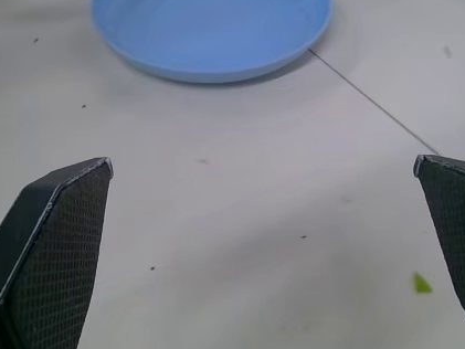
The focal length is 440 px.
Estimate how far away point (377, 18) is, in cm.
38.3
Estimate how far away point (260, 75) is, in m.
0.33
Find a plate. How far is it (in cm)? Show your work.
Position in the image: (211, 9)
Edge pixels: (92, 12), (331, 12)
Span in the image = 331 - 92 = 239 px
Physical span ≈ 19.3 cm
Depth = focal length * physical span / span in the image = 440 * 19.3 / 239 = 35.5 cm
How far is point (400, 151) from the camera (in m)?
0.28
